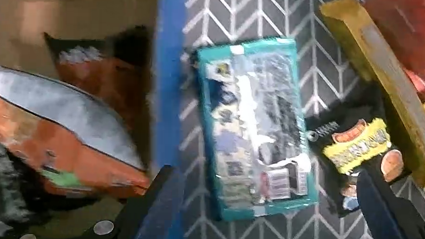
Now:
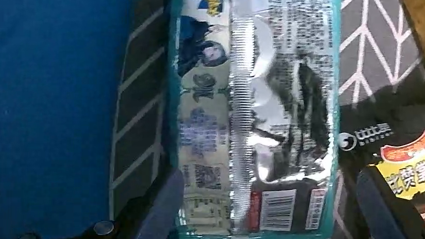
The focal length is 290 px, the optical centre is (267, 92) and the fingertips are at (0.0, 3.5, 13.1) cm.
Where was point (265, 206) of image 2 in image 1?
[271, 181]
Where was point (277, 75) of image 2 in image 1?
[265, 104]
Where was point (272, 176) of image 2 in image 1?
[272, 161]
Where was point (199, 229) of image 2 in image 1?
[233, 204]
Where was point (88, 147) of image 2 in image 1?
[164, 157]
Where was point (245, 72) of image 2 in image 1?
[247, 105]
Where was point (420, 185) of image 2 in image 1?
[364, 155]
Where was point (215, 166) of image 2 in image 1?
[238, 160]
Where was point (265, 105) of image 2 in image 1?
[261, 122]
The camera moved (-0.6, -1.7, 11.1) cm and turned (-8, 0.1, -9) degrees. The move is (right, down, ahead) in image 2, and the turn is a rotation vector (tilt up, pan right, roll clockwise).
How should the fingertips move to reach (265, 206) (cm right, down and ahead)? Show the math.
Same point in image 1: (271, 181)
Lens distortion: small
Corrected for the turn = (271, 181) rotated by (8, -0.1, 9) degrees = (260, 138)
Disparity in y = 138 - 206 = -68 px
Pixels from centre = 138 - 92 = 46 px
Depth = (focal length * move down - pixels from centre * move ahead) / disparity = (290 * (-1.7) - 46 * 11.1) / (-68) = (-493 - 510.6) / (-68) = -1003.6 / (-68) = 14.8 cm
Right of the camera ≈ -0.1 cm
Down from the camera ≈ 6.1 cm
From the fingertips = (right, down, depth) - fingertips = (-0.1, 6.1, 14.8) - (0.0, 3.5, 13.1) = (-0.1, 2.6, 1.7) cm
Would the fingertips close on that exact spot? no
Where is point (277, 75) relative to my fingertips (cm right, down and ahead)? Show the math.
Same point in image 1: (265, 104)
Lens distortion: small
Corrected for the turn = (265, 104) rotated by (8, -0.1, 9) degrees = (266, 63)
Disparity in y = 63 - 75 = -12 px
Pixels from centre = 63 - 92 = -29 px
Depth = (focal length * move down - pixels from centre * move ahead) / disparity = (290 * (-1.7) - (-29) * 11.1) / (-12) = (-493 - (-321.9)) / (-12) = -171.1 / (-12) = 14.3 cm
Right of the camera = (x - centre x) * depth / focal length = (277 - 267) * 14.3 / 290 = 0.5 cm
Down from the camera = (y - centre y) * depth / focal length = (75 - 92) * 14.3 / 290 = -0.8 cm
From the fingertips = (right, down, depth) - fingertips = (0.5, -0.8, 14.3) - (0.0, 3.5, 13.1) = (0.5, -4.3, 1.2) cm
Would the fingertips close on that exact spot? no
